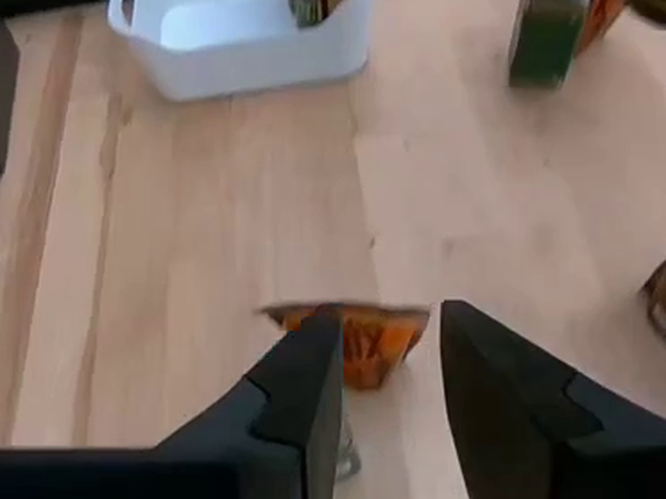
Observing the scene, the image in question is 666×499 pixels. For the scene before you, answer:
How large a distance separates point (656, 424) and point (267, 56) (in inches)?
16.15

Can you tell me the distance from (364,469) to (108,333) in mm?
186

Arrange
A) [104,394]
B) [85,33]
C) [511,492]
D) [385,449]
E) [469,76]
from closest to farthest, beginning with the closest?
[511,492] → [385,449] → [104,394] → [469,76] → [85,33]

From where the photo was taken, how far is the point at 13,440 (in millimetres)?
354

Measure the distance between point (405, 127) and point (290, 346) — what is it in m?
0.375

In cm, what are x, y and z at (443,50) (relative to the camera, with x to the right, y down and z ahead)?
(9.1, -16.5, 47.5)

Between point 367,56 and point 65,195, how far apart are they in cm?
26.2

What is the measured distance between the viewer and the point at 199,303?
1.269 feet

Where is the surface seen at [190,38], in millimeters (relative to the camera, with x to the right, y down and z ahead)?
(-126, -187, 504)

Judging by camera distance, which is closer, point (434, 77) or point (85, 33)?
point (434, 77)

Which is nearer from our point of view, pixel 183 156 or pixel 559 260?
pixel 559 260

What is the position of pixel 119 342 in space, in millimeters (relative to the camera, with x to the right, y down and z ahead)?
(-139, 60, 378)

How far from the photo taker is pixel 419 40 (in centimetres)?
48.4

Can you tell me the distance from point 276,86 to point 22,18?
287mm

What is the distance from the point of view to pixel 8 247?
16.61 inches

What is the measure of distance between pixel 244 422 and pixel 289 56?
15.93 inches

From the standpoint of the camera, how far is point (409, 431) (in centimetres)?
33.6

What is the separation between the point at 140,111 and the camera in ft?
1.555

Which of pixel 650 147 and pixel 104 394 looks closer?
pixel 104 394

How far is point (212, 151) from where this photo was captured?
17.59 inches

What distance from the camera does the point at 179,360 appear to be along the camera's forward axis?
36.9 centimetres

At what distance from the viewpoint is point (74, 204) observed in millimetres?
435

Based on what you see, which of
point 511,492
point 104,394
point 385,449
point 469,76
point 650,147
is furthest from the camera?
point 469,76
